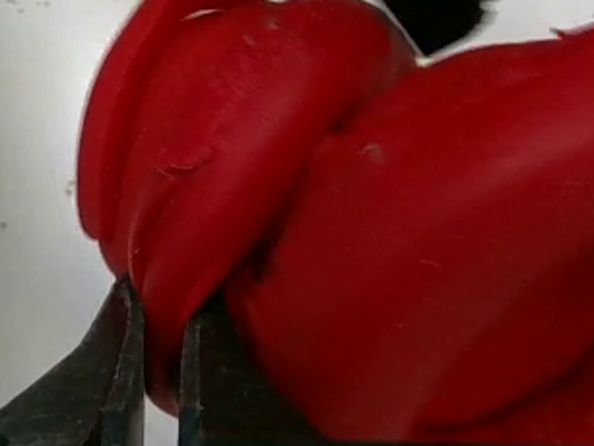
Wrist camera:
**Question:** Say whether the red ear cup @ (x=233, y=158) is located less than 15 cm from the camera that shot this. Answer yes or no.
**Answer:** yes

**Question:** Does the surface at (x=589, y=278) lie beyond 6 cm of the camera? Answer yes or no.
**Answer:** yes

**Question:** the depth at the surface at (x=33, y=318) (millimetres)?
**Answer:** 379 mm

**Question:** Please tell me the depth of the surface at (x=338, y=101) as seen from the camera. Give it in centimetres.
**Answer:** 12 cm

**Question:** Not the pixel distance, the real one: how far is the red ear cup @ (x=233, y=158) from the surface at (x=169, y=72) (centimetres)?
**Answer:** 3 cm

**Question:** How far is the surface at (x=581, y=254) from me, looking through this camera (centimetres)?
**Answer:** 11 cm

